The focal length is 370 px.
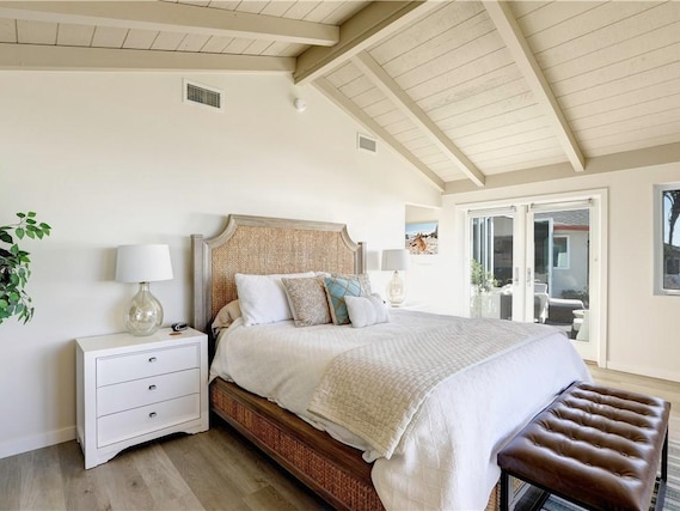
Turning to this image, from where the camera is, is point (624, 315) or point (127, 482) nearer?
point (127, 482)

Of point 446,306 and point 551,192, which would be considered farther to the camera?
point 446,306

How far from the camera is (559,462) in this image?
1403 mm

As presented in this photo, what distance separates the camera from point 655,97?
3122 millimetres

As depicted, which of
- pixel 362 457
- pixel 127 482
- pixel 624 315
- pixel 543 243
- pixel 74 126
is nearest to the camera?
pixel 362 457

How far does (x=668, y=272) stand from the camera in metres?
3.80

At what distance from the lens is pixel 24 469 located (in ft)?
6.88

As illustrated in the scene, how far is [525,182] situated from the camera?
4593 millimetres

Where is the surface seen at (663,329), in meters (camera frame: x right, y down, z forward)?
(3.19, 0.73, 3.74)

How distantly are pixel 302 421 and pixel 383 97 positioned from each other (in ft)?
10.7

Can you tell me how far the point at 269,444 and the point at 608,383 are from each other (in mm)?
3300

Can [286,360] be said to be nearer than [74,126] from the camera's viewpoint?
Yes

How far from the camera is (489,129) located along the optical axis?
3981mm

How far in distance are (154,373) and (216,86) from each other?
7.63 ft

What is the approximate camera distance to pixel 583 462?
141 cm

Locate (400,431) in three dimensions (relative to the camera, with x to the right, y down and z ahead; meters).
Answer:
(0.23, 0.65, 1.39)

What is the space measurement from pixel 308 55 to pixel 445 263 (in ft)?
11.0

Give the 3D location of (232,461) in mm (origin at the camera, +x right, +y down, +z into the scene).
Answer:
(-638, 1218, 2199)

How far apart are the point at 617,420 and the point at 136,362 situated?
8.56 feet

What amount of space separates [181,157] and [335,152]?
1708 mm

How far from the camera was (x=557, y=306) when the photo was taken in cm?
471

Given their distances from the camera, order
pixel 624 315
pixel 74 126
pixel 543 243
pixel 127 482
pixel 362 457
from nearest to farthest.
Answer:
pixel 362 457 < pixel 127 482 < pixel 74 126 < pixel 624 315 < pixel 543 243

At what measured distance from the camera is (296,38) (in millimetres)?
2770
